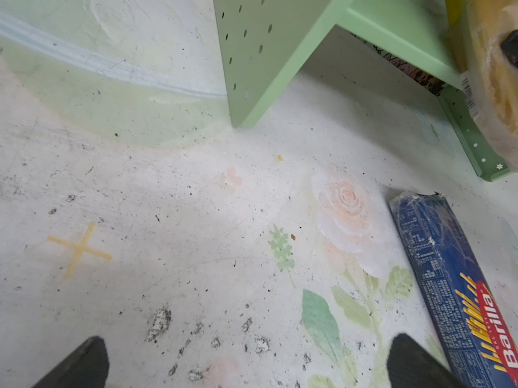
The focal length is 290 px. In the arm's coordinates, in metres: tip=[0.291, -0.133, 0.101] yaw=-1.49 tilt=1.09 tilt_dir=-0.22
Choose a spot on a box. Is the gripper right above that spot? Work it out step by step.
Box: at (473, 320)
Going straight down, the gripper lands at: (167, 366)
Error right in the picture ≈ 0.266 m
Error up in the picture ≈ 0.035 m
Picture right, in the arm's axes = (cos(yaw), sin(yaw)) = (cos(-1.49), sin(-1.49)) = (0.081, -0.997)
Picture up, in the arm's axes = (-sin(yaw), cos(yaw)) = (0.997, 0.081)
Move = error right · picture right + error up · picture up = 0.266 · (0.081, -0.997) + 0.035 · (0.997, 0.081) = (0.056, -0.262) m
Target = tip + move = (0.291, -0.133) + (0.056, -0.262) = (0.347, -0.395) m
Distance to move = √(0.056² + (-0.262)²) = 0.268 m
Lined up (within 0.02 m)? 0.268 ≥ 0.02, so no
